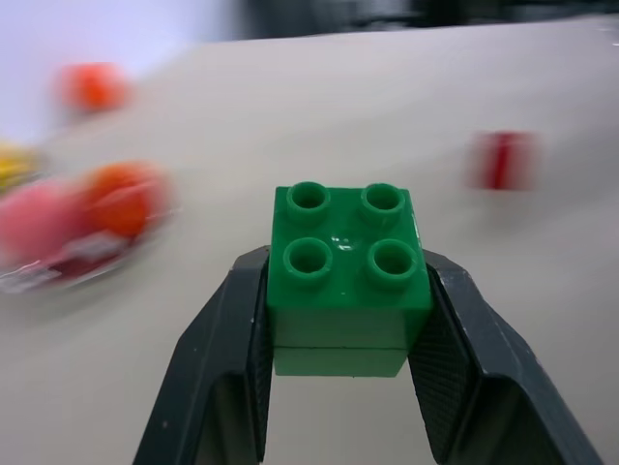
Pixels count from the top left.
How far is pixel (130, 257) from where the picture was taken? Close to 319 mm.
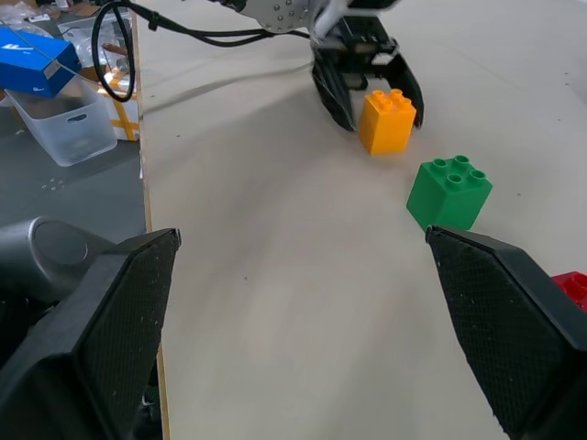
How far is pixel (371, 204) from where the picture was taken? Close to 246 mm.
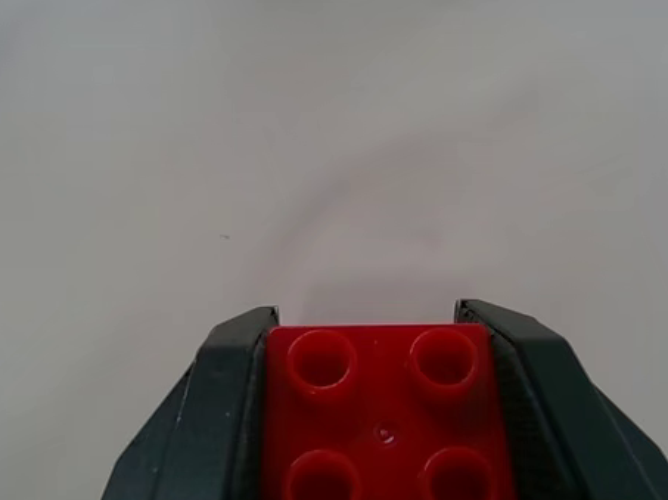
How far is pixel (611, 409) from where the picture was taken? Close to 66 mm.
